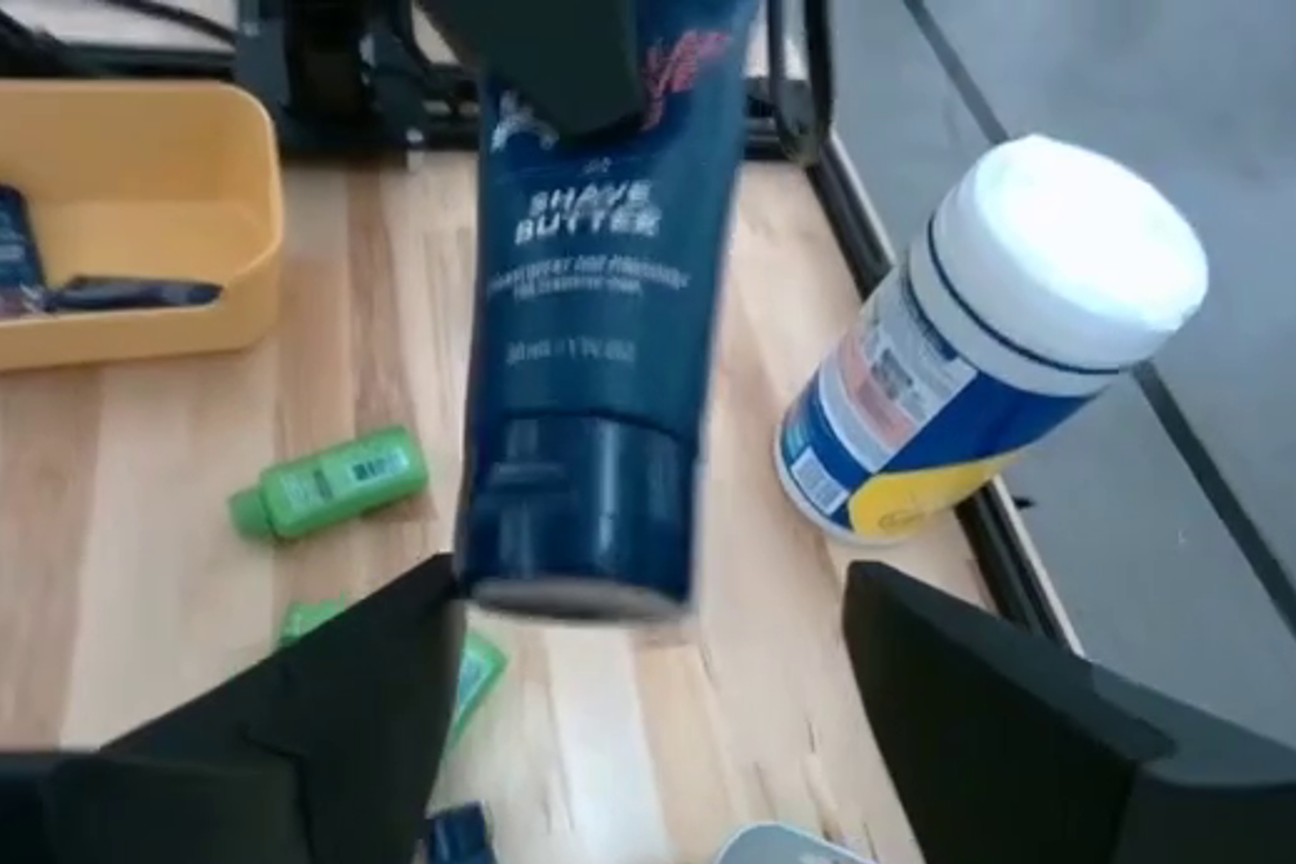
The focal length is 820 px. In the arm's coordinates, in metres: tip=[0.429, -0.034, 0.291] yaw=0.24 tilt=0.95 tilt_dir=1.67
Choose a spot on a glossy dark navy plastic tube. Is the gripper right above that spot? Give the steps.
Glossy dark navy plastic tube: at (585, 350)
Spot straight below the gripper: (662, 597)
Gap right in the image ≈ -0.016 m
Gap up in the image ≈ 0.017 m
Image right, in the arm's axes = (cos(yaw), sin(yaw)) = (cos(0.24), sin(0.24)) = (0.971, 0.238)
Image up, in the arm's axes = (-sin(yaw), cos(yaw)) = (-0.238, 0.971)
Move = gap right · image right + gap up · image up = -0.016 · (0.971, 0.238) + 0.017 · (-0.238, 0.971) = (-0.020, 0.013) m
Goal = tip + move = (0.429, -0.034) + (-0.020, 0.013) = (0.409, -0.021) m
Distance to move = √((-0.020)² + 0.013²) = 0.024 m
Lined up (within 0.02 m)? 0.024 ≥ 0.02, so no
